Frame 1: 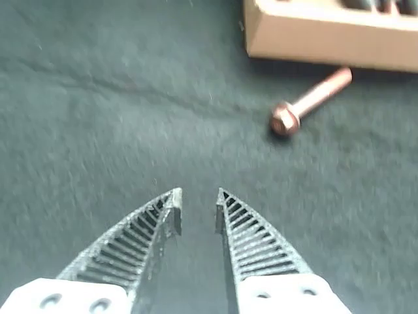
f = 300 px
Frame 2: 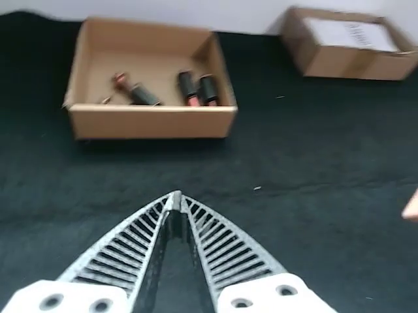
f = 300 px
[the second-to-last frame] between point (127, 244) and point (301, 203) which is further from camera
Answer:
Point (301, 203)
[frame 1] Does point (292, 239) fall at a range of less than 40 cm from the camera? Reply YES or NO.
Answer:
YES
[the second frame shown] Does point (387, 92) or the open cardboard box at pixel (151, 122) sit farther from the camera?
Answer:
Point (387, 92)
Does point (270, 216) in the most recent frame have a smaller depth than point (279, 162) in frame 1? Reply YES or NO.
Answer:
NO
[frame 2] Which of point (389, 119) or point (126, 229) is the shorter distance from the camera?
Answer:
Point (126, 229)
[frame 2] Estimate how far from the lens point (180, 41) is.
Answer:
Approx. 37.1 cm
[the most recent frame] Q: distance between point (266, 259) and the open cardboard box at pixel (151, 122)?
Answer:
Approx. 20.7 cm
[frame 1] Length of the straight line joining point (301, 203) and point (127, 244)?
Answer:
Approx. 12.5 cm
